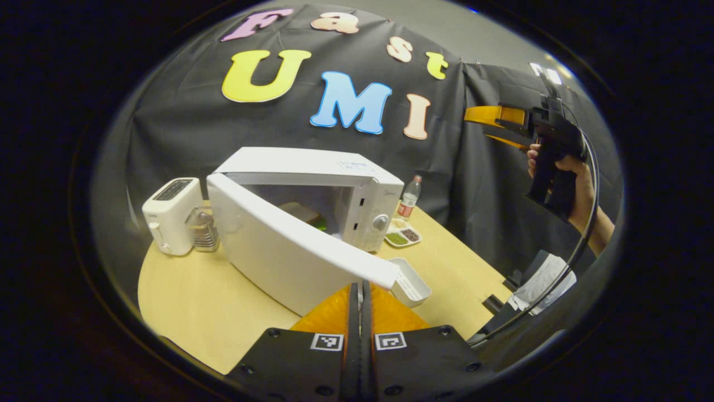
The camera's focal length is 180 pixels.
<question>Give me the direct distance from the white microwave near (x=334, y=184) to the white rectangular container near (x=410, y=285). (Unit: mm)</question>
<answer>364</answer>
<question>Looking at this photo, is the bottle near (x=410, y=196) or the white microwave near (x=334, y=184) farther from where the picture was taken?</question>
<answer>bottle</answer>
<question>Determine the distance from the bottle near (x=410, y=196) to the spot at (x=505, y=162). (Unit: mm)</question>
<answer>731</answer>
<question>Give me the direct distance from the spot at (x=210, y=257) to the spot at (x=362, y=277). (Unit: mm)</question>
<answer>478</answer>
<question>Is the spot at (x=505, y=162) more remote from the camera than the spot at (x=210, y=257)?</question>
<answer>Yes.</answer>
<question>From this vantage point, how far off is the white rectangular container near (x=410, y=285) in mm?</question>
<answer>431</answer>
<question>Next, the distance between the spot at (x=374, y=274) and the spot at (x=361, y=129). (Unit: mm)</question>
<answer>807</answer>
